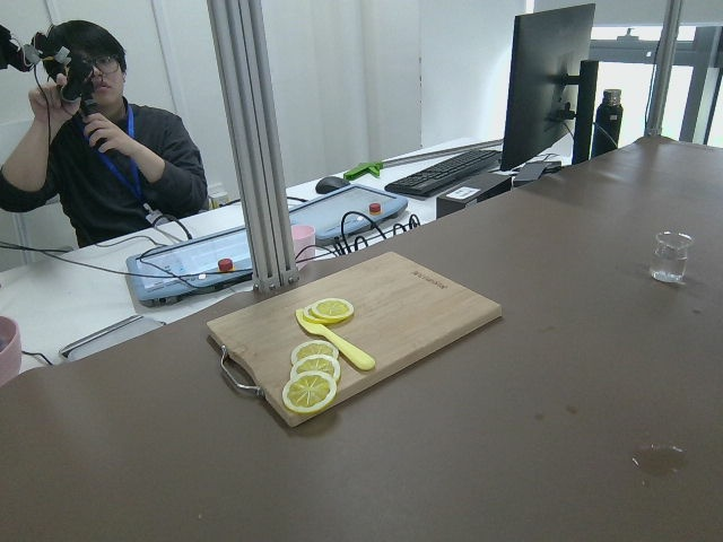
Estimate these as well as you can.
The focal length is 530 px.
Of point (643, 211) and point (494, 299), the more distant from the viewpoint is point (643, 211).
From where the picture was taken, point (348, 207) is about 132.9 cm away.
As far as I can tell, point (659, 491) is 45.5 cm from the camera.
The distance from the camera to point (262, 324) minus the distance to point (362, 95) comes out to -209.6 cm.
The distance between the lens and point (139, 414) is 58.8 cm.
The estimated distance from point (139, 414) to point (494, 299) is 48.6 cm.
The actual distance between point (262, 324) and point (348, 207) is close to 67.7 cm.
